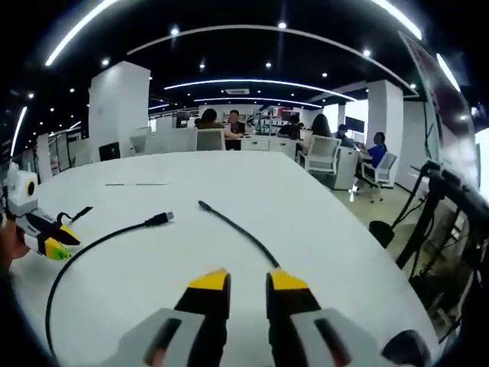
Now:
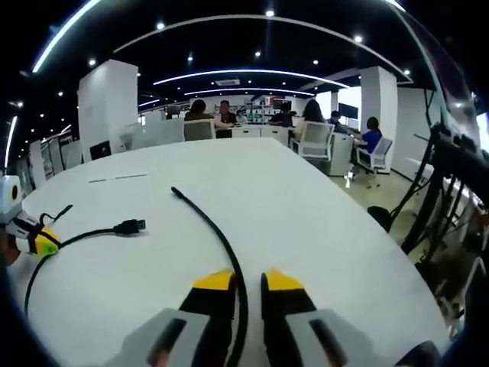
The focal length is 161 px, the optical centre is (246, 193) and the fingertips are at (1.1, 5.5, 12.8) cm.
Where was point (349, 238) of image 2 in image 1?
[351, 250]
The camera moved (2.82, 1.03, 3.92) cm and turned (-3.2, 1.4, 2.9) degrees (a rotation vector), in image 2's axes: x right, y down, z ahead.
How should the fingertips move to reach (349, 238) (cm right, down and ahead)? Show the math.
Match in image 1: (351, 250)
Lens distortion: too large to triangulate
Depth ~ 15.8 cm
Right of the camera ~ 12.3 cm
Down from the camera ~ 5.4 cm
From the fingertips = (right, down, depth) - fingertips = (12.3, 5.4, 15.8) - (1.1, 5.5, 12.8) = (11.2, -0.1, 3.0) cm
If I closed now, would that point be between the fingertips? no
